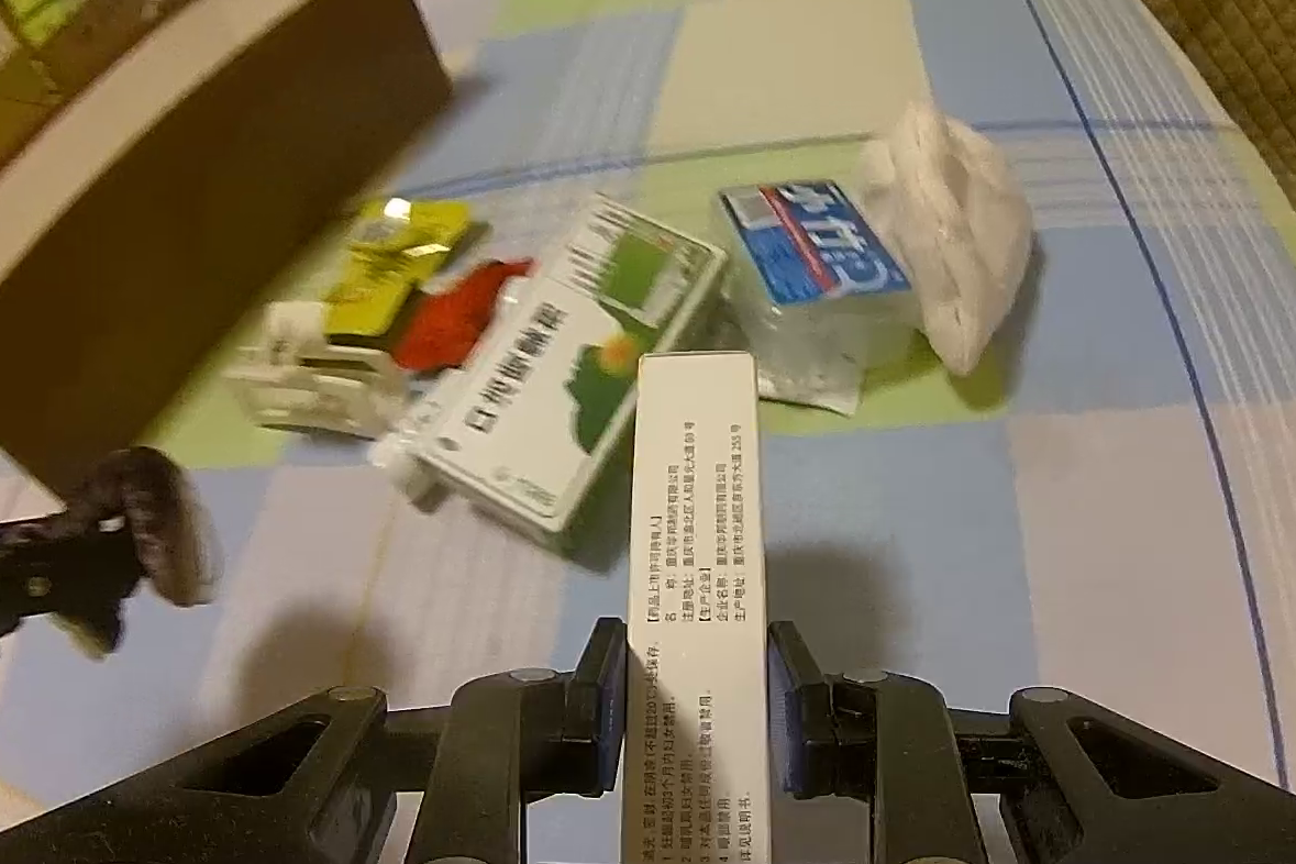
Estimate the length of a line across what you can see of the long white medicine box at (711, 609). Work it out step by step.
Physical span ≈ 2.4 cm
Endpoints: (627, 611), (766, 608)
Span in pixels = √((766 - 627)² + (611 - 608)²) = 139 px
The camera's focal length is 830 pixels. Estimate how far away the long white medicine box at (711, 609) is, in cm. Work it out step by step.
Distance from the camera = focal length · physical span / span in pixels = 830 · 2.4 / 139 = 14.3 cm
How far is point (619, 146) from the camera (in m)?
0.409
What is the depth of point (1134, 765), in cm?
7.3
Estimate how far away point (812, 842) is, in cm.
19.1
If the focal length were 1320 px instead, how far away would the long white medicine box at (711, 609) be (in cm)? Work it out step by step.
Distance from the camera = focal length · physical span / span in pixels = 1320 · 2.4 / 139 = 22.8 cm
